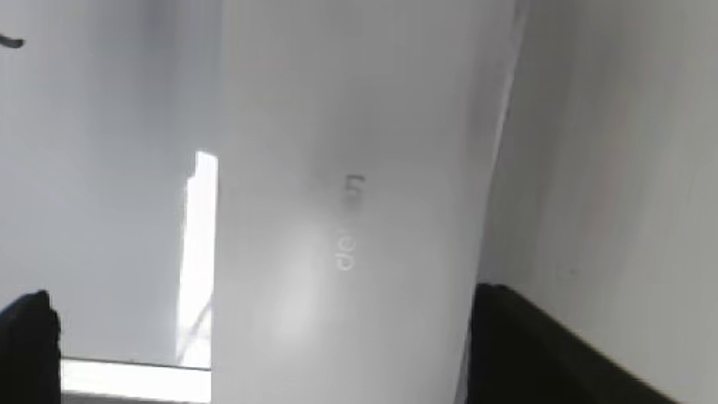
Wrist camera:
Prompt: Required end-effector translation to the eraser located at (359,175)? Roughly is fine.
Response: Right: 2 cm / up: 1 cm / forward: 5 cm

